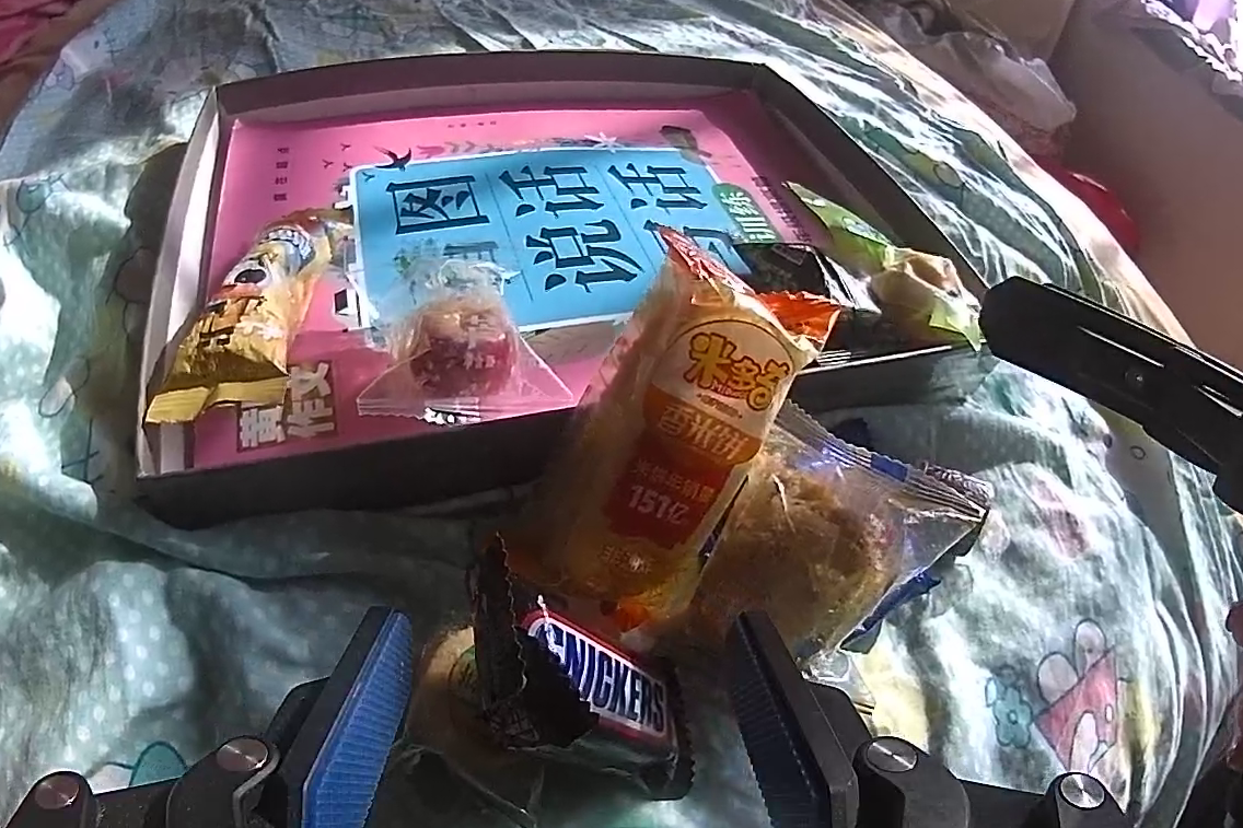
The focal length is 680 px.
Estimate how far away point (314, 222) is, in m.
0.214
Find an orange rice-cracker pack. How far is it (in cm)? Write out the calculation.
Pixel: (695, 377)
Edges: (596, 598), (742, 282)
Span in pixels = √((742 - 596)² + (598 - 282)²) = 348 px
True span ≈ 8.3 cm
Depth = focal length · true span / span in pixels = 680 · 8.3 / 348 = 16.2 cm
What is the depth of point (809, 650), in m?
0.145
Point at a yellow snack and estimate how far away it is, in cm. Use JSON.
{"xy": [227, 358], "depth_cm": 15.5}
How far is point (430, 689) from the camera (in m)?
0.139
